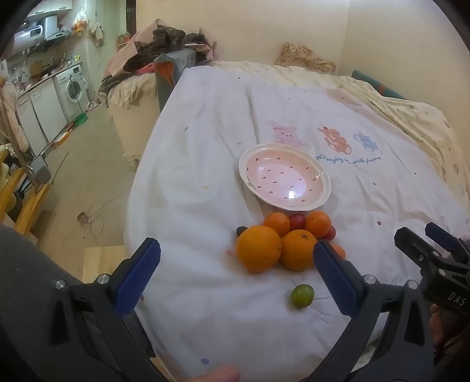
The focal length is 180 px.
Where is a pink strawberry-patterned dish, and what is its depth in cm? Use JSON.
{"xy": [281, 174], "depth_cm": 39.0}
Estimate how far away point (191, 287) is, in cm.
20.1
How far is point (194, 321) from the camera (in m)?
0.172
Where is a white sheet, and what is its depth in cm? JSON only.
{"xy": [206, 315], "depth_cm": 17.9}
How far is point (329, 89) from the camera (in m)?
0.810
